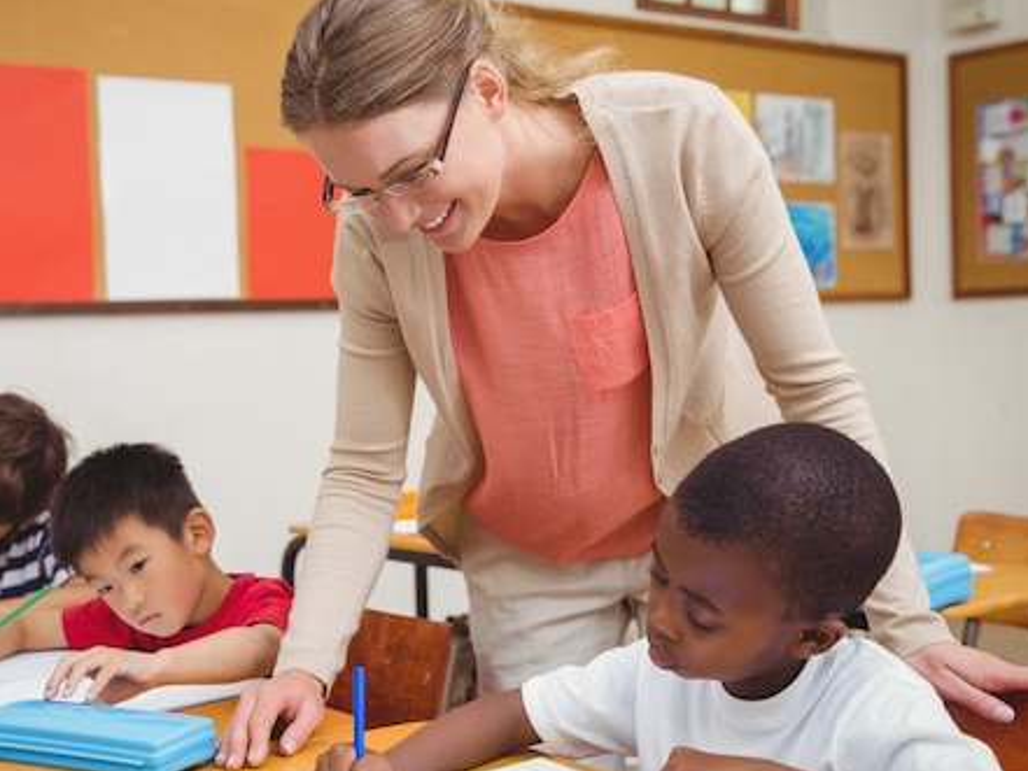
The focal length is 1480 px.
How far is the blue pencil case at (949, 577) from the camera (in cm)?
233.8
